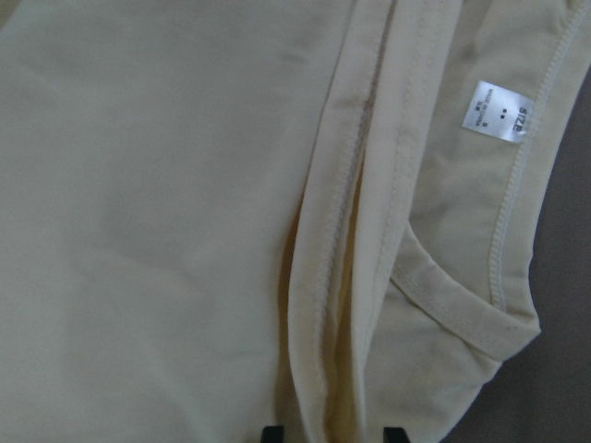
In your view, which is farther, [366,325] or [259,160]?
[259,160]

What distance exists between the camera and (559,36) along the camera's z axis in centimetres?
18.4

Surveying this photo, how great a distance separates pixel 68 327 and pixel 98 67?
0.350 feet

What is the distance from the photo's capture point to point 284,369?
0.168 meters

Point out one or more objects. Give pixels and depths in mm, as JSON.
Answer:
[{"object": "doubled hem", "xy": [342, 232], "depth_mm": 164}]

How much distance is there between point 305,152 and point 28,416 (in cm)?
14.8

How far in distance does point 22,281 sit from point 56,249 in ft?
0.060

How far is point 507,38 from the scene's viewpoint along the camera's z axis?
0.184m

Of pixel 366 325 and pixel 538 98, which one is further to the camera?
pixel 538 98

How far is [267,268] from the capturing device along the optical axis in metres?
0.170

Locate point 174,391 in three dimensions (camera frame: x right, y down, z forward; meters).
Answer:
(-0.047, 0.067, 0.166)

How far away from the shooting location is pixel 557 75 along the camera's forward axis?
183 millimetres

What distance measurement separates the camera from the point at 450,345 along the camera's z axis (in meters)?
0.173

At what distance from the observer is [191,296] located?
0.169 m

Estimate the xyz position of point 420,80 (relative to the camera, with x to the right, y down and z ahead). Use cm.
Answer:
(5.0, -5.6, 17.2)

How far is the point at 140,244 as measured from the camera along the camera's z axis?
0.565ft

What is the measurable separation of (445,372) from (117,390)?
129 mm

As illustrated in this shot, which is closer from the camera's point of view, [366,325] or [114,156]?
[366,325]
